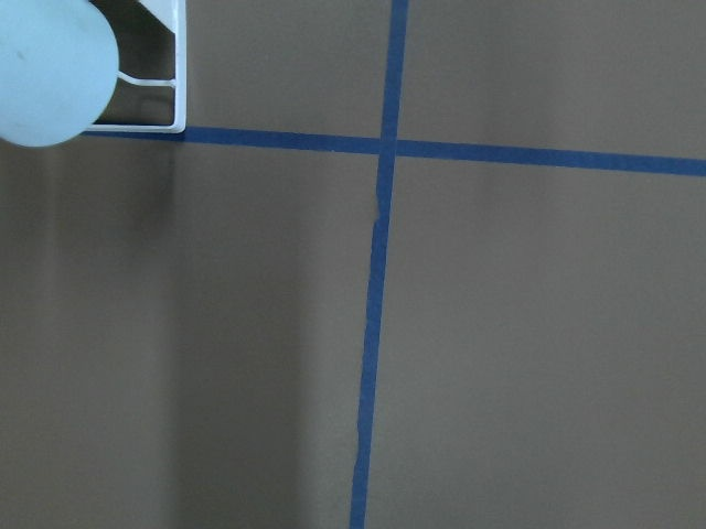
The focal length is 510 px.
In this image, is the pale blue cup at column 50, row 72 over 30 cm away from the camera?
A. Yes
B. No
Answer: B
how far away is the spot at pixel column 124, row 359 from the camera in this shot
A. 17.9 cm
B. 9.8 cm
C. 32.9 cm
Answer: C
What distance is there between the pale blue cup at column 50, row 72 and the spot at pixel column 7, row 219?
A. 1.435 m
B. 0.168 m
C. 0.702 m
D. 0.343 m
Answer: B
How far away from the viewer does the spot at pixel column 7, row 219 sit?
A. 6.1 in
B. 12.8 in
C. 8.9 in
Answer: B
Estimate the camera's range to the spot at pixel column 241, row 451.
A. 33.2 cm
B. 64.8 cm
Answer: A
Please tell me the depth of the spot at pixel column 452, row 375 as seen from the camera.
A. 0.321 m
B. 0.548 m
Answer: A
